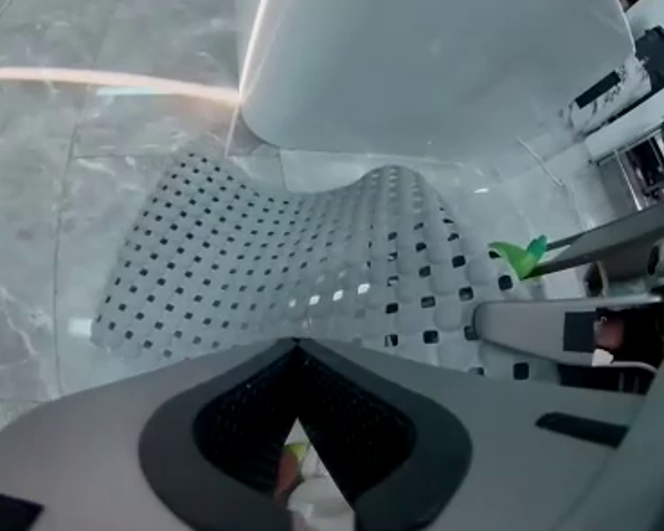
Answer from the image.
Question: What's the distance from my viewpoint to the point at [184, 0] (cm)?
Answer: 45.0 centimeters

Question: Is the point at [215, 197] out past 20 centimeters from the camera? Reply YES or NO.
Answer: YES

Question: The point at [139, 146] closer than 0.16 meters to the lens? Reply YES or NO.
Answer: NO

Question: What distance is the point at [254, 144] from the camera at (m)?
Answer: 0.478 meters

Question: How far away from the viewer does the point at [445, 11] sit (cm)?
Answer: 24.4 centimeters

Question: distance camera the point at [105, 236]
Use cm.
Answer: 33.7 centimeters

